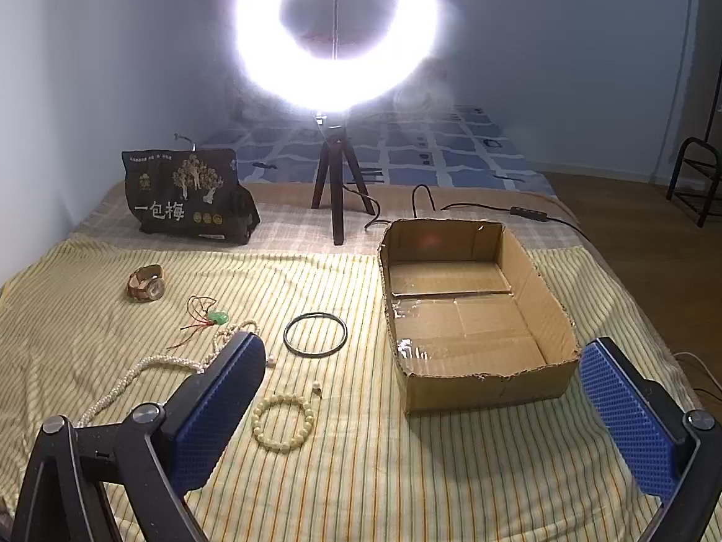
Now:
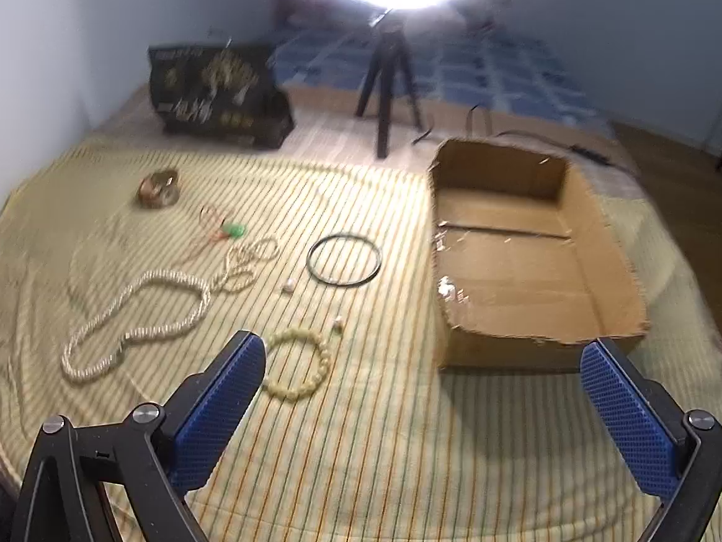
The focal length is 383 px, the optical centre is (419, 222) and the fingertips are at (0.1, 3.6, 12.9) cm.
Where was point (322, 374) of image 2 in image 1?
[308, 429]
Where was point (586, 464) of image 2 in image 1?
[547, 476]
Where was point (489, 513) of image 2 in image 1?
[465, 526]
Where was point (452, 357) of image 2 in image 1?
[412, 401]
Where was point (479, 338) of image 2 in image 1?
[430, 380]
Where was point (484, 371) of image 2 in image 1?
[444, 412]
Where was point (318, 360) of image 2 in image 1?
[303, 418]
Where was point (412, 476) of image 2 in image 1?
[394, 502]
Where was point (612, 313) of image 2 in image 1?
[552, 349]
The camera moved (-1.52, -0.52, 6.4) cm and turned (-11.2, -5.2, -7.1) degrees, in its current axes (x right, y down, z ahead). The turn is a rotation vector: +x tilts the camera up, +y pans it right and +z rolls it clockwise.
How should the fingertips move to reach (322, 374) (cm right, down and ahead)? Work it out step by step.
Match in image 1: (308, 429)
Lens distortion: too large to triangulate
Depth ~ 26.4 cm
Right of the camera ~ -7.3 cm
Down from the camera ~ 11.4 cm
From the fingertips = (right, down, depth) - fingertips = (-7.3, 11.4, 26.4) - (0.1, 3.6, 12.9) = (-7.4, 7.8, 13.5) cm
If I closed now, would that point be between the fingertips? no
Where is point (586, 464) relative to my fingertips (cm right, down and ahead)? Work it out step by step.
Match in image 1: (547, 476)
Lens distortion: too large to triangulate
Depth ~ 22.3 cm
Right of the camera ~ 12.4 cm
Down from the camera ~ 18.0 cm
From the fingertips = (right, down, depth) - fingertips = (12.4, 18.0, 22.3) - (0.1, 3.6, 12.9) = (12.3, 14.4, 9.4) cm
If I closed now, would that point be between the fingertips? no
